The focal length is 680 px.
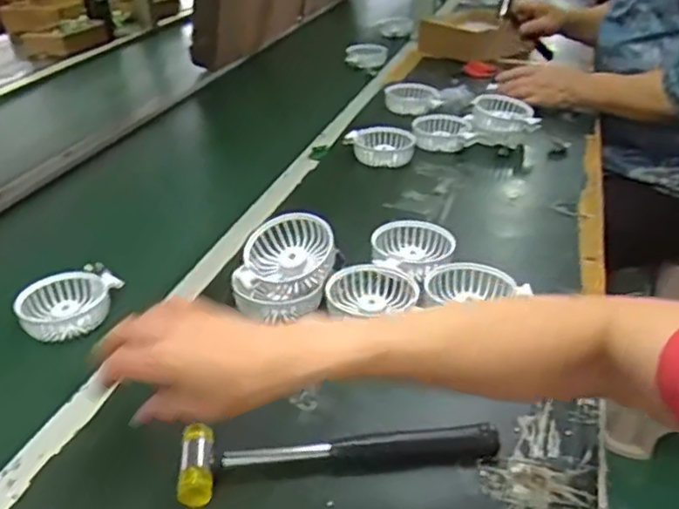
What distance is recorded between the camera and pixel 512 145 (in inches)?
41.57

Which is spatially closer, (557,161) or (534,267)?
(534,267)

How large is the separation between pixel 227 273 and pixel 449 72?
1.054 m

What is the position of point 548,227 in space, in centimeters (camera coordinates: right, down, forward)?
(27.0, -3.5, 87.4)

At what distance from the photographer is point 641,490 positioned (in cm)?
125.5

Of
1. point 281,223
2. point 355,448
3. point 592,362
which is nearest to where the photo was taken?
point 592,362

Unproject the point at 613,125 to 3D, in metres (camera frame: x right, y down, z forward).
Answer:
(0.490, -0.230, 1.211)

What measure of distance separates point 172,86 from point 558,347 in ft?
5.507

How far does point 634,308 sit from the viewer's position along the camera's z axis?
1.356 feet

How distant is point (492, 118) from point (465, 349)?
74.6cm

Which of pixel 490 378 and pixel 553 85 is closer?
pixel 490 378

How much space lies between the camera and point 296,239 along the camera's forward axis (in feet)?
2.304

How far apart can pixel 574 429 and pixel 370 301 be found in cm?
22.1

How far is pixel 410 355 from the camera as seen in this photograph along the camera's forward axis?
1.410ft

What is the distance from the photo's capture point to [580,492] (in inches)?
19.40

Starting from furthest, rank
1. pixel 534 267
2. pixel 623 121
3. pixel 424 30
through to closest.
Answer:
pixel 424 30, pixel 623 121, pixel 534 267

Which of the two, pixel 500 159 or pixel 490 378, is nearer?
pixel 490 378

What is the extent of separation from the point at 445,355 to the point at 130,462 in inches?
10.81

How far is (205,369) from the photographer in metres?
0.443

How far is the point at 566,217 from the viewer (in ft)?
2.890

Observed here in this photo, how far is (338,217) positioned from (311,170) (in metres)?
0.092

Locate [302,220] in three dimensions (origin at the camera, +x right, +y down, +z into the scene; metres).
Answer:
(-0.039, -0.035, 0.697)

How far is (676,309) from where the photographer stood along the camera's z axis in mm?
405
